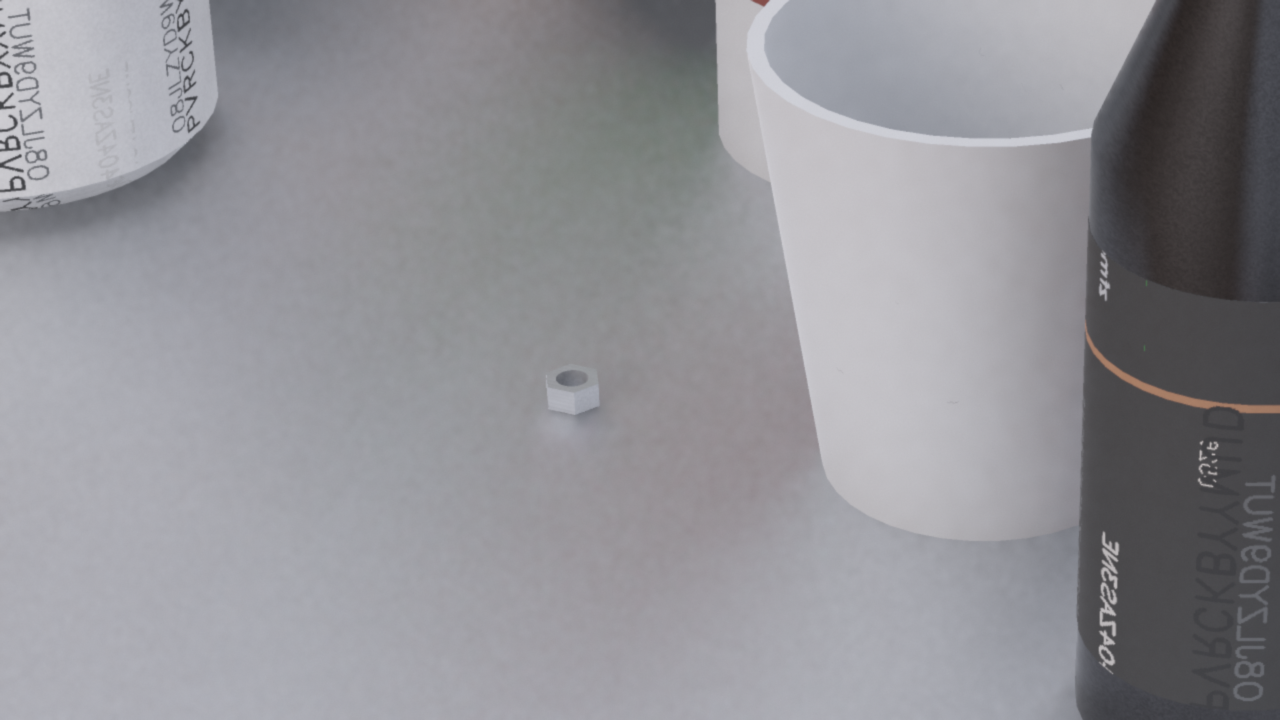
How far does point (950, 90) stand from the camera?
2.286 feet

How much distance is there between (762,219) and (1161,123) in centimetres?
22.7

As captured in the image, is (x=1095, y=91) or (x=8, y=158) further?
(x=8, y=158)

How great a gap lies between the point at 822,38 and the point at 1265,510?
14.5cm

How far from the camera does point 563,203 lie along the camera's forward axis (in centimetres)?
79.0

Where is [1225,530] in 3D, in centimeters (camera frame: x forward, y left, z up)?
(58.2, -9.0, -2.6)

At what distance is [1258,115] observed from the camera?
552 millimetres

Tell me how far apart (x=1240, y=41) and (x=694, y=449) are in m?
0.180

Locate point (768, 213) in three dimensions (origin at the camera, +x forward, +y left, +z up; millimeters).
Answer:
(783, -27, 30)

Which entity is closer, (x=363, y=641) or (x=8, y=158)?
(x=363, y=641)

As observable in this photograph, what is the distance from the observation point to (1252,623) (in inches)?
23.20

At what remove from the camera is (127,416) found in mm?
719

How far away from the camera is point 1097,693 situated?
2.013ft

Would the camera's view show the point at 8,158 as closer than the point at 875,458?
No

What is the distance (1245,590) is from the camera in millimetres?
586

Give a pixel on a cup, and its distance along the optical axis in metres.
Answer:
[941, 244], 0.632 metres

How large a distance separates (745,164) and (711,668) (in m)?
0.187

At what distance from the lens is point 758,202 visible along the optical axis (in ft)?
2.583
